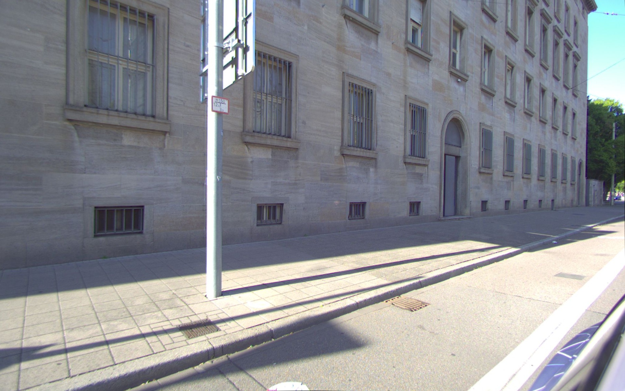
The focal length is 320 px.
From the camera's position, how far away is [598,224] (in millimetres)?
15458

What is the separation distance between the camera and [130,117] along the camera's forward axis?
19.7 feet

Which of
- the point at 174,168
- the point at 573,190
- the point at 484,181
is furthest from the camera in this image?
the point at 573,190

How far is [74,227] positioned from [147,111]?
2.49 meters

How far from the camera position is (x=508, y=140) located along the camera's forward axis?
1853cm

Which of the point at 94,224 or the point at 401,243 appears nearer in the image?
the point at 94,224

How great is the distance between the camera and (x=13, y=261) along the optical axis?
5043 millimetres

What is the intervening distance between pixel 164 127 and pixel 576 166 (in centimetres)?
3575

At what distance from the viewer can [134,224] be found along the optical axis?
20.7 feet

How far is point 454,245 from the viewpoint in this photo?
27.2 feet

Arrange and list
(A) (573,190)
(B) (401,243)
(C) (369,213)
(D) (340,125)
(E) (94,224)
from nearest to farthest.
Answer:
(E) (94,224), (B) (401,243), (D) (340,125), (C) (369,213), (A) (573,190)

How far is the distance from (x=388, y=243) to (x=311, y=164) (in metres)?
2.89

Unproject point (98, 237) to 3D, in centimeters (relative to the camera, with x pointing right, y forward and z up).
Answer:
(-375, 578, -79)

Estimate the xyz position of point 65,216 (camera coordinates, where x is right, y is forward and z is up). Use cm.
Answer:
(-413, 548, -40)

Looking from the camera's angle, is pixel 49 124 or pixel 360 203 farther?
pixel 360 203

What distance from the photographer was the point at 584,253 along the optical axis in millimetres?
8198

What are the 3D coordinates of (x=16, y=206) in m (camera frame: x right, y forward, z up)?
(-4.59, 5.09, -0.22)

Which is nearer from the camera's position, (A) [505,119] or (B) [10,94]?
(B) [10,94]

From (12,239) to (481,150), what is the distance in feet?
58.1

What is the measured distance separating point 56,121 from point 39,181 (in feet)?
3.25

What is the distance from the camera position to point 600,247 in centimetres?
896

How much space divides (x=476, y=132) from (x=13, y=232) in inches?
676

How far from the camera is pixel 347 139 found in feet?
32.4
